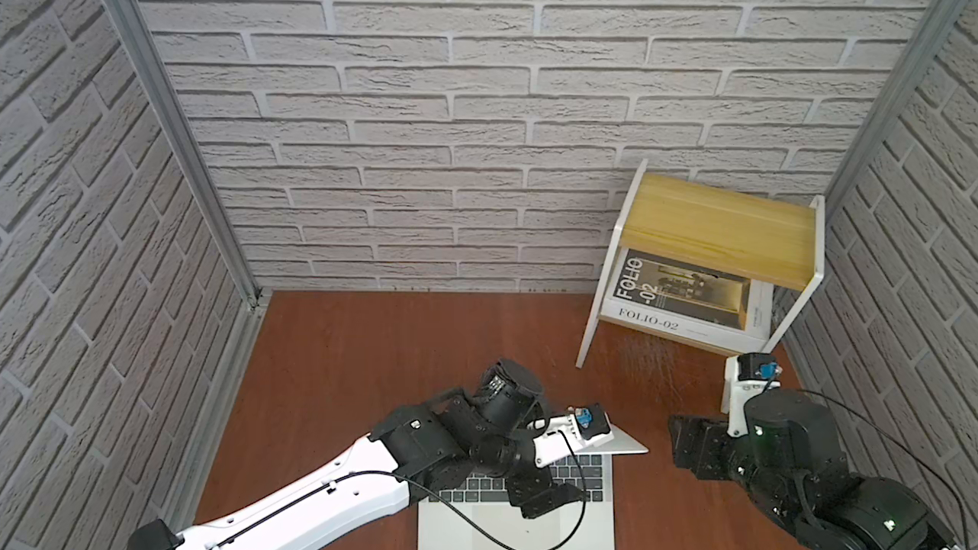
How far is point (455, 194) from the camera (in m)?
1.07
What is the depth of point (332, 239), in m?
1.16
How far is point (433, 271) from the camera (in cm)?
122.5
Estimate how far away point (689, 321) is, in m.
0.92
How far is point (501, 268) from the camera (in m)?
1.22
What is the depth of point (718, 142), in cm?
98.5
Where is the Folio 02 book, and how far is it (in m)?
(653, 289), 0.962 m
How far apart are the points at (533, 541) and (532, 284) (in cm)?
59.5
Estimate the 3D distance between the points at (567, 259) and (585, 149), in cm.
25.8
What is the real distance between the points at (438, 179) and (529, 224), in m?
0.21
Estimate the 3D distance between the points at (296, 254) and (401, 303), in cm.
24.6
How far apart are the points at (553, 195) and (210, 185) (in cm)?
64.9
